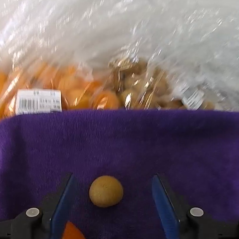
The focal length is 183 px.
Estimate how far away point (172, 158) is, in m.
0.18
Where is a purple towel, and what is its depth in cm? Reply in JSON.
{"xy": [132, 141], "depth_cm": 17.7}
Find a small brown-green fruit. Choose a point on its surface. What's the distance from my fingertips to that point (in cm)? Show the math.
Where the fingertips would meet: pixel (114, 178), depth: about 13.1 cm
Small brown-green fruit: pixel (106, 191), depth: about 13.9 cm
Ahead = object depth - fingertip depth = 13.9 - 13.1 = 0.8 cm
Right of the fingertips: about -0.6 cm
Down from the fingertips: about 1.3 cm
Distance = sqrt(ahead^2 + right^2 + down^2) = sqrt(0.8^2 + (-0.6)^2 + 1.3^2) = 1.6 cm
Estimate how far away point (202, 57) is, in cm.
21.5
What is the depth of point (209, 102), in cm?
19.8
